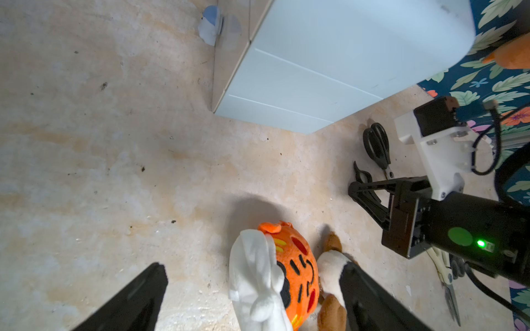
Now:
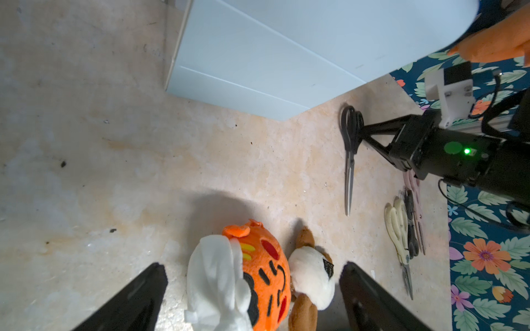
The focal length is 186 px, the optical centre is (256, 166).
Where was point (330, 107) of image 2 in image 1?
[355, 121]
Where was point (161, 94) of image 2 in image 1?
[210, 115]
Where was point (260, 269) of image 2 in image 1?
[291, 260]
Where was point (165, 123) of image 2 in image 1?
[212, 138]
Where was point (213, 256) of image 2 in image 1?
[252, 245]
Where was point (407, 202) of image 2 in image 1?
hidden
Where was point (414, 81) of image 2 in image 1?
[448, 91]
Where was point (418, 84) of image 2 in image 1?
[453, 94]
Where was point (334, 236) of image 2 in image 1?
[362, 244]
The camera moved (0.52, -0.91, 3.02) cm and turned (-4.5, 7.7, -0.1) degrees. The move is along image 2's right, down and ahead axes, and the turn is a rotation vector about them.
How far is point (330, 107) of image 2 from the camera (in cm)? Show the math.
Match in image 1: (355, 121)
Lens distortion: small
With the camera's turn undone = (355, 121) rotated by (4.5, -7.7, 0.1) degrees = (327, 109)
Disparity in x = 327 − 330 = -3 px, too small to triangulate
Depth by eye ≈ 29.9 cm
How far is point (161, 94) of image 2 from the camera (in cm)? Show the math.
Match in image 1: (210, 115)
Lens distortion: small
With the camera's turn undone = (210, 115) rotated by (4.5, -7.7, 0.1) degrees = (181, 96)
Disparity in x = 181 − 161 = 20 px
Pixels from centre = 181 − 256 = -75 px
Depth = (focal length × move right − pixels from centre × move ahead) ÷ disparity = (186 × 0.52 − (-75) × 3.02) ÷ 20 = (96.72 − (-226.5)) ÷ 20 = 323.22 ÷ 20 = 16.2 cm
